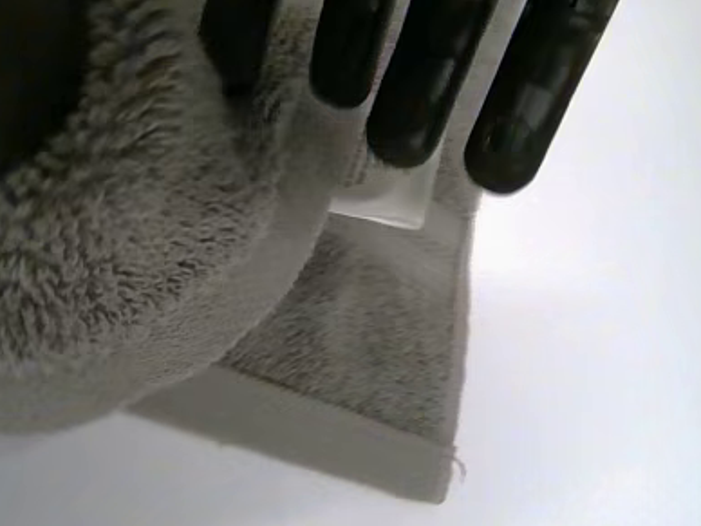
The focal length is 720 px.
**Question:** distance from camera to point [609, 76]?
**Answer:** 41.6 centimeters

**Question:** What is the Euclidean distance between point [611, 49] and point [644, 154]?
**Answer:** 6.4 centimeters

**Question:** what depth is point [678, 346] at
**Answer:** 41.2 centimeters

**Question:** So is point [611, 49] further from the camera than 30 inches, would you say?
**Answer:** Nope

